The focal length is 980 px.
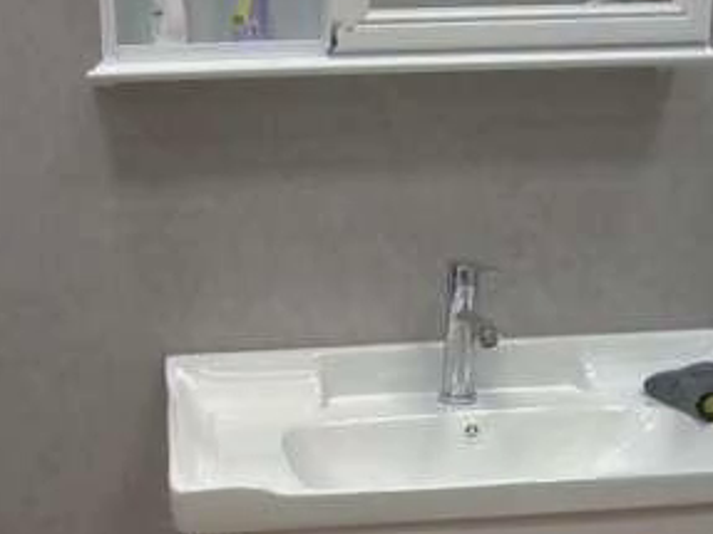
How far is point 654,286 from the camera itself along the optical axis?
1466 mm

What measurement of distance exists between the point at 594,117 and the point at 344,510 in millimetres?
732

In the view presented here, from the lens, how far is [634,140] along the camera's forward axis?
1.43 metres

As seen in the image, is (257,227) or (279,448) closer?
(279,448)

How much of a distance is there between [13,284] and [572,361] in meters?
0.78

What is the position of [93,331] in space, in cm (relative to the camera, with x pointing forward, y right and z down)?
(130.7, -35.9, 8.8)

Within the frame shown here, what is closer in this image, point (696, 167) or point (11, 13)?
point (11, 13)

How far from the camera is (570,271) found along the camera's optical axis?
1.44 metres

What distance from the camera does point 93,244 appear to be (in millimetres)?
1292

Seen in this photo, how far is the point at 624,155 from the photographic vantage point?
1429 millimetres

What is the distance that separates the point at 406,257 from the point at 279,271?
0.18m

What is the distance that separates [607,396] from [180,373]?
1.903 feet

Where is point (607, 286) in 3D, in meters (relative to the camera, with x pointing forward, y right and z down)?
(1.451, 0.350, 0.032)

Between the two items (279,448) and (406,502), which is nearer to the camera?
(406,502)

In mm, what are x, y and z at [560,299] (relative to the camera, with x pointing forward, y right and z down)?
(1439, 283, 49)

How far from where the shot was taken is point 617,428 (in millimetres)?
1313

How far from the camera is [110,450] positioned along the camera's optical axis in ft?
4.37

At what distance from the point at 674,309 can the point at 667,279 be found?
46 mm

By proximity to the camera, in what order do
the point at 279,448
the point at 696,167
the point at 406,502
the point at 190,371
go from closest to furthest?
the point at 406,502 < the point at 279,448 < the point at 190,371 < the point at 696,167

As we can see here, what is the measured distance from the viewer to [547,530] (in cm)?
96.7

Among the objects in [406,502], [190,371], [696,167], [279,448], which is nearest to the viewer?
[406,502]

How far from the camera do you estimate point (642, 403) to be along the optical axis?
52.60 inches

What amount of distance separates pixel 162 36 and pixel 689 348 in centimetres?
84.4
